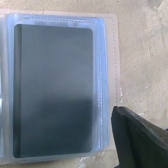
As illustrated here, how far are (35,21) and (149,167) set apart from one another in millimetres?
109

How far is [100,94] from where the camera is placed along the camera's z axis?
181mm

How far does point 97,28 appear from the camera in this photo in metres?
0.173

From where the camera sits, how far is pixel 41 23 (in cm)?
15.0

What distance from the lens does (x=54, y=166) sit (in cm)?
17.1

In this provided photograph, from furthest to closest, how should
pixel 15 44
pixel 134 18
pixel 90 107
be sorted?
1. pixel 134 18
2. pixel 90 107
3. pixel 15 44

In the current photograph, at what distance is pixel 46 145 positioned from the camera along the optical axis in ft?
0.518

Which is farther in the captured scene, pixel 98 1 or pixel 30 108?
pixel 98 1

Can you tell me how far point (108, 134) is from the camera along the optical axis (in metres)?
0.186

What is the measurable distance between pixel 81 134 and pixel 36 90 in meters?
0.046

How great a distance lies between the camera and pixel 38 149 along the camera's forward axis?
0.156m

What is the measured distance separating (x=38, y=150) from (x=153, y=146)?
8.9cm

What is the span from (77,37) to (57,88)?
0.122ft

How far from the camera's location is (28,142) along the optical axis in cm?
15.3

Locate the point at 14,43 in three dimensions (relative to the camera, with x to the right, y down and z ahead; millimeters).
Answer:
(-45, -26, 146)

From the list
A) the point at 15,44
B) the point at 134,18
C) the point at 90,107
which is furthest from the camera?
the point at 134,18

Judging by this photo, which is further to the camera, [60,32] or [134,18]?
[134,18]

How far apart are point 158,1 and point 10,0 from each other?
12.7 centimetres

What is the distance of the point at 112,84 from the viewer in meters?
0.188

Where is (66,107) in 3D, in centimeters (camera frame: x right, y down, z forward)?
(-1.3, 1.6, 16.2)

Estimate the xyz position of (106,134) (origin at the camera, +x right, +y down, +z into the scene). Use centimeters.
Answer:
(1.7, 3.9, 18.5)

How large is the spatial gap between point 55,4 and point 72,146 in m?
0.103

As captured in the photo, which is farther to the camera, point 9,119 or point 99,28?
point 99,28
